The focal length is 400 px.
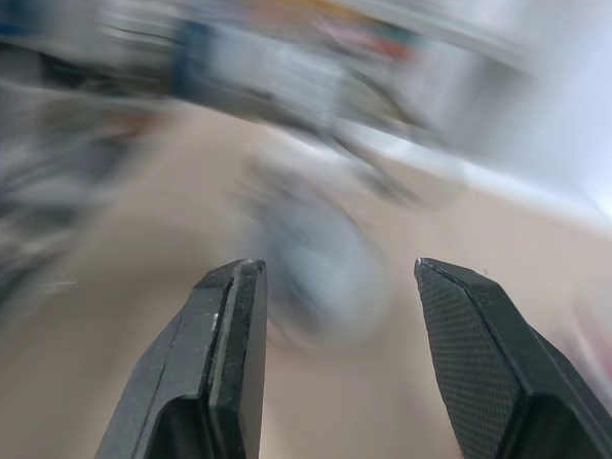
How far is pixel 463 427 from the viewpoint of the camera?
0.247ft

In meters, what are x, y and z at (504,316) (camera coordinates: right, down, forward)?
(0.034, 0.015, 0.069)

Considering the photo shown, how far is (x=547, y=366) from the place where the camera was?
61mm

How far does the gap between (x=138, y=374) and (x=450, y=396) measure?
0.201 feet

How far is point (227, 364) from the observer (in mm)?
62

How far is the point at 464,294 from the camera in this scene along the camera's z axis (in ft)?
0.250

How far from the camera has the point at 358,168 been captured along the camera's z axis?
558 millimetres

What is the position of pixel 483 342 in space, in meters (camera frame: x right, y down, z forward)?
(0.030, 0.019, 0.068)

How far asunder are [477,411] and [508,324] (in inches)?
0.64

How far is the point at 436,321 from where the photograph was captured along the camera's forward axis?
93 millimetres

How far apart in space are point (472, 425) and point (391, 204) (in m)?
0.455

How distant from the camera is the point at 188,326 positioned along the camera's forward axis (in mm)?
68

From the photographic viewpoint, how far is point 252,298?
7.5cm

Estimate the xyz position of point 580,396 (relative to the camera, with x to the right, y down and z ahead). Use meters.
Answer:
(0.040, 0.024, 0.059)

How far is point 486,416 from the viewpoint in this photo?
2.62 inches

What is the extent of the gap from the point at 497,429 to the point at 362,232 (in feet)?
1.252
